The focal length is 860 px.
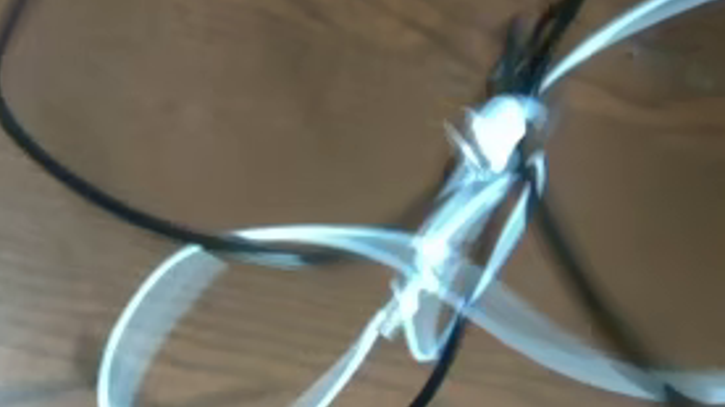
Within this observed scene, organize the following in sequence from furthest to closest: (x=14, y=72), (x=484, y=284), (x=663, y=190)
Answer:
(x=663, y=190) → (x=484, y=284) → (x=14, y=72)

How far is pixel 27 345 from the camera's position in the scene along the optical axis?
35.7 centimetres

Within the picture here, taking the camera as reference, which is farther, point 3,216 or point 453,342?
point 453,342

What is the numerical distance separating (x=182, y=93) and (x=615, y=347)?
13.12 inches

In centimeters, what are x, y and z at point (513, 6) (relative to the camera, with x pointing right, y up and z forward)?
(7.9, 10.6, 49.3)

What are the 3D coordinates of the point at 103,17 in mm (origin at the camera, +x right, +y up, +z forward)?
(-113, 81, 365)

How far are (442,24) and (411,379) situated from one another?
0.191 metres

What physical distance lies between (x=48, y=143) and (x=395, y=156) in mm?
182

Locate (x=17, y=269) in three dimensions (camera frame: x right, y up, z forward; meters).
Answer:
(-0.150, -0.028, 0.352)

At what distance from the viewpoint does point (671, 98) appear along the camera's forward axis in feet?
1.873

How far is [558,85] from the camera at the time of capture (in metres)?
0.517

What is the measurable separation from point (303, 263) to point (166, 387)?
0.304 feet

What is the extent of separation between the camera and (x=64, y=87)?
0.358 meters

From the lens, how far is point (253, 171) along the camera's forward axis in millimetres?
413

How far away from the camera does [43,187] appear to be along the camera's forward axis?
35.6 centimetres

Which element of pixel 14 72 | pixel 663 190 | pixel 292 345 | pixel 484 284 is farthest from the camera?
pixel 663 190

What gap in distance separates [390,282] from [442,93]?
0.341 feet

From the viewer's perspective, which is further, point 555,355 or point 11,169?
point 555,355

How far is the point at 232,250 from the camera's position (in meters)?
0.410

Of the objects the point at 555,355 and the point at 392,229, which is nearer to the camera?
the point at 392,229

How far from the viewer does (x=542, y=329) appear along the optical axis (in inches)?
20.93

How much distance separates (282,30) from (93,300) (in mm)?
156

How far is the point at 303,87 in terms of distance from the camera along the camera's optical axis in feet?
1.391
